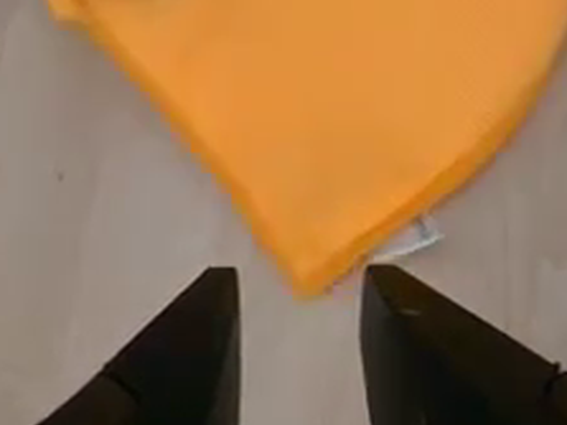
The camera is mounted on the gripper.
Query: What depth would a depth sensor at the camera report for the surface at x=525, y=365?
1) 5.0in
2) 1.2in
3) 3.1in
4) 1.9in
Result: 3
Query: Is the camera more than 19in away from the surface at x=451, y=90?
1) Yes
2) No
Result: 2
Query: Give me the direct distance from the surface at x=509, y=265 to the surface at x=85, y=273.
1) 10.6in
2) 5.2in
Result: 2
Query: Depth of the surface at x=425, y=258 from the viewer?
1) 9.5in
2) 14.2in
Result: 1
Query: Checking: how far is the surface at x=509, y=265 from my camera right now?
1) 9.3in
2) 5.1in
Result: 1
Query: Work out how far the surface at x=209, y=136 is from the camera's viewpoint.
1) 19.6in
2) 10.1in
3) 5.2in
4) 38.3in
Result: 2
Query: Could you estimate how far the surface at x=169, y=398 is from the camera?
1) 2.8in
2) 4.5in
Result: 1
